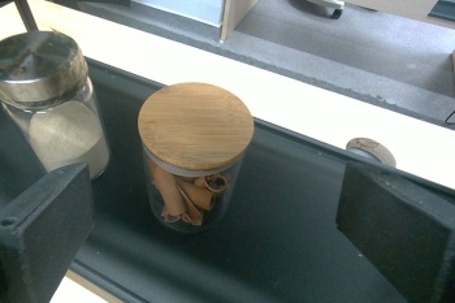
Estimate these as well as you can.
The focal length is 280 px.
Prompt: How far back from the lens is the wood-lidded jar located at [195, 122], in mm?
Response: ~164 mm.

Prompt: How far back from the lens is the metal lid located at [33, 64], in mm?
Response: ~162 mm.

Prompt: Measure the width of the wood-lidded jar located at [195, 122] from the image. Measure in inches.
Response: ~2.4 in.

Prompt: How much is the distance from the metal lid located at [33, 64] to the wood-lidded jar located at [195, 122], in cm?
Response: ~10.0 cm.

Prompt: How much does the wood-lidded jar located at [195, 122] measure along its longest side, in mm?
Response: ~105 mm.

